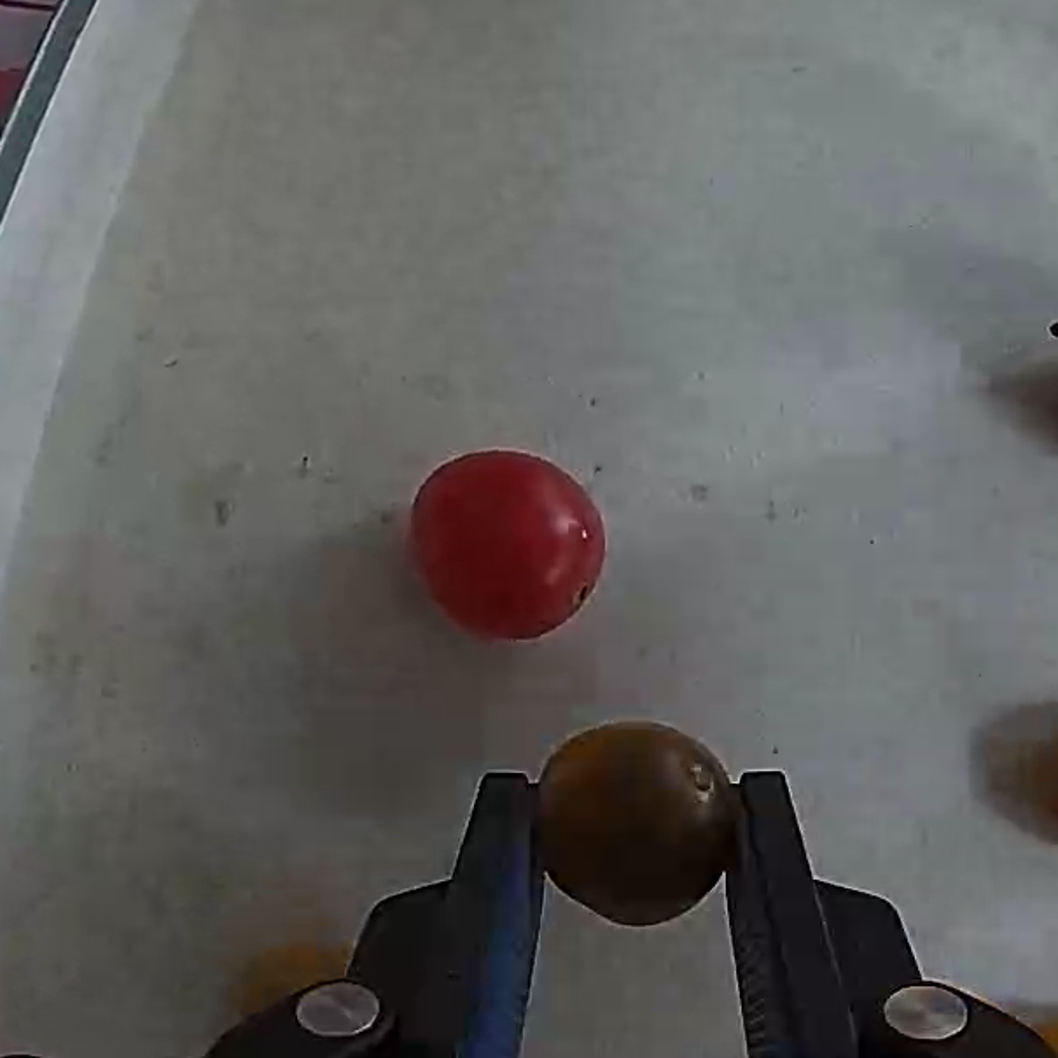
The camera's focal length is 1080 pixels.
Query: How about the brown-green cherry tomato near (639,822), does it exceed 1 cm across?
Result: yes
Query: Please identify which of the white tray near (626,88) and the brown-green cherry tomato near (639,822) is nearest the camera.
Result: the brown-green cherry tomato
